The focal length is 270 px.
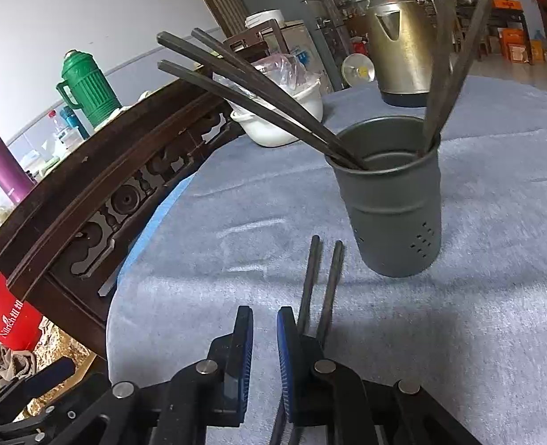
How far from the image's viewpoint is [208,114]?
0.629 meters

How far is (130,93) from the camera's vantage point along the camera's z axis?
137.9 cm

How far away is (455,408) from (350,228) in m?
0.185

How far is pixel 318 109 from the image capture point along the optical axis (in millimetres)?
460

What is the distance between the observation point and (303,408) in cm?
6.3

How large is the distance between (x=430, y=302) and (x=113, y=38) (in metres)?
1.970

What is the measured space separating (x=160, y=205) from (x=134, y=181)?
0.074 m

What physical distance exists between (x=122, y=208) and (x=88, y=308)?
201mm

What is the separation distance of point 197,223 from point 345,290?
256mm

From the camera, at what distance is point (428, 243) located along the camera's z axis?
0.569 feet

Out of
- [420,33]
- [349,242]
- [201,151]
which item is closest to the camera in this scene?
[349,242]

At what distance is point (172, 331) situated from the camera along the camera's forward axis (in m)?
0.246

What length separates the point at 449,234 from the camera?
7.88 inches

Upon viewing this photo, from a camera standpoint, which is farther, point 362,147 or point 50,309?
point 50,309

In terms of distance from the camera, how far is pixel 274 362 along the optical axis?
0.602ft

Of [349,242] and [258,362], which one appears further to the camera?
[349,242]

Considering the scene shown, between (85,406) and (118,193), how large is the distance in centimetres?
43.1

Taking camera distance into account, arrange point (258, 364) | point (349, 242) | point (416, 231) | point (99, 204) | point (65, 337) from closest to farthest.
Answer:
1. point (416, 231)
2. point (258, 364)
3. point (349, 242)
4. point (99, 204)
5. point (65, 337)

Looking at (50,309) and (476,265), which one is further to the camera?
(50,309)

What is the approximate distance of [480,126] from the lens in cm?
29.3

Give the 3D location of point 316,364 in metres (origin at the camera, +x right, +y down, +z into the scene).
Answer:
(0.014, 0.045, 0.078)

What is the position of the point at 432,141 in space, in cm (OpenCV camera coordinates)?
(9.2, -4.8, 13.3)

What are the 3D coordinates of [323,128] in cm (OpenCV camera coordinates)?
(3.1, -5.7, 15.7)
